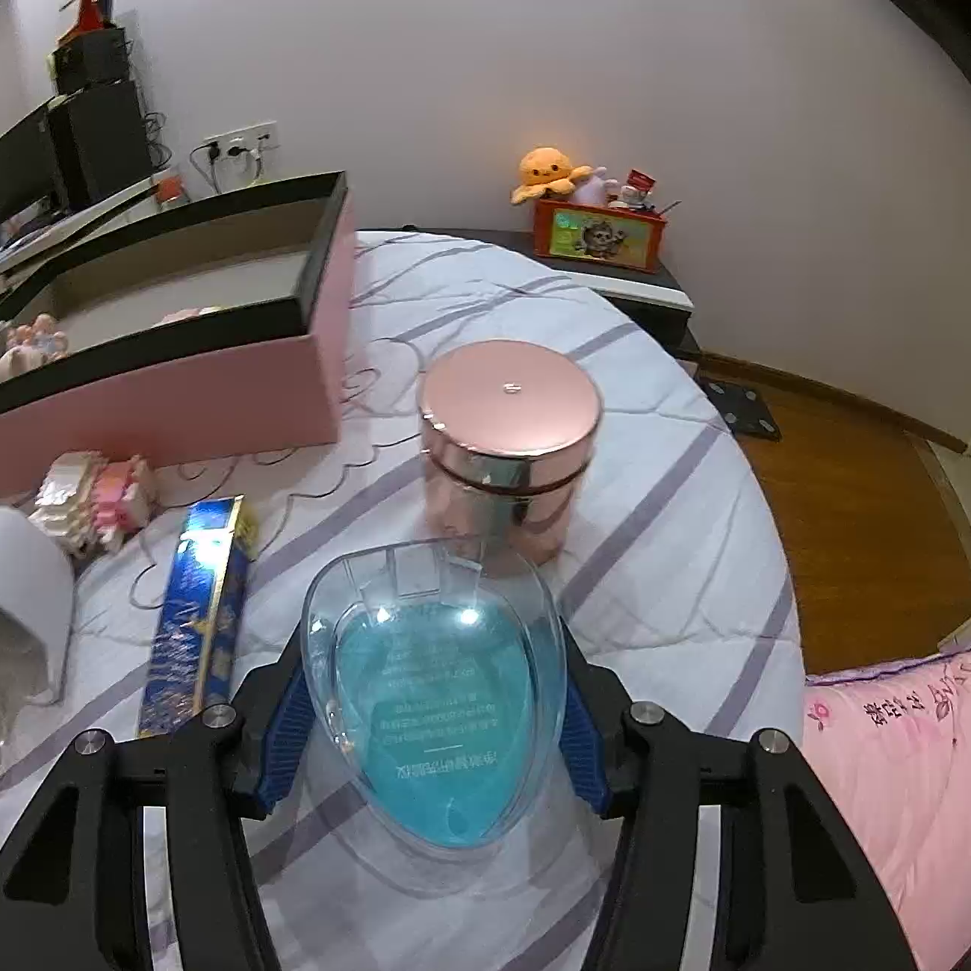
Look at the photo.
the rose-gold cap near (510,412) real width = 4.2 cm
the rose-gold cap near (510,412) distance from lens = 10.2 cm
